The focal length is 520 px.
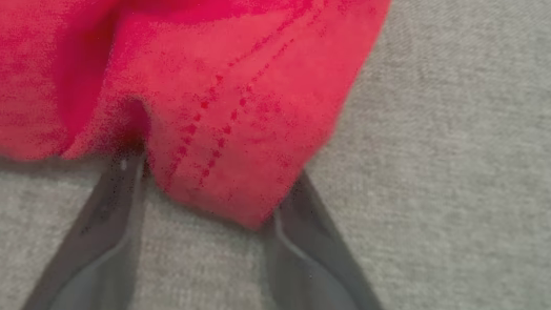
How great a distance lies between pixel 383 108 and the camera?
4.52 inches

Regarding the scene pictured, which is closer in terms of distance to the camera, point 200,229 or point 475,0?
point 200,229

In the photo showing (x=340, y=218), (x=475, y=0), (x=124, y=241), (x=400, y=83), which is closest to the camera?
(x=124, y=241)

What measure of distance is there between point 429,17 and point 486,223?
2.23 inches

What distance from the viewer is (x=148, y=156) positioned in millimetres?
86

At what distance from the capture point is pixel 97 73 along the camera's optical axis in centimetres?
8.7

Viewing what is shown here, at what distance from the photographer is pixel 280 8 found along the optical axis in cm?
9.3

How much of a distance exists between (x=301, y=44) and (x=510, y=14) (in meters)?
0.082

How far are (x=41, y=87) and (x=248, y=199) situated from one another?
0.038 m

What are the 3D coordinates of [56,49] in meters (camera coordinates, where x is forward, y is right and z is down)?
(0.078, -0.035, -0.017)

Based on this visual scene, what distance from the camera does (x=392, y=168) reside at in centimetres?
10.7

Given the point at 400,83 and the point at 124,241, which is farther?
the point at 400,83

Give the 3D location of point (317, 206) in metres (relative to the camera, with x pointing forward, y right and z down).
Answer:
(0.082, 0.006, 0.008)

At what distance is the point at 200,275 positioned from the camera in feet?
0.286

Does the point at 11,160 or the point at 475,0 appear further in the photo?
the point at 475,0

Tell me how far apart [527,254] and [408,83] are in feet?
0.136

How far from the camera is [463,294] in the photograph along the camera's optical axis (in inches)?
3.77

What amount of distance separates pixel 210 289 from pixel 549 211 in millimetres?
68

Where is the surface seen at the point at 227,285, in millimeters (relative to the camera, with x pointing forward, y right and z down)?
(87, -8, 21)

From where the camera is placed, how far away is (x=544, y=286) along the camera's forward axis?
3.94 inches

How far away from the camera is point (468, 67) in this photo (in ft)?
0.419

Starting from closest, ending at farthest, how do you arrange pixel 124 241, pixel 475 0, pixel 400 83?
pixel 124 241 → pixel 400 83 → pixel 475 0

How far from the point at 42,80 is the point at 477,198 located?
0.273 feet
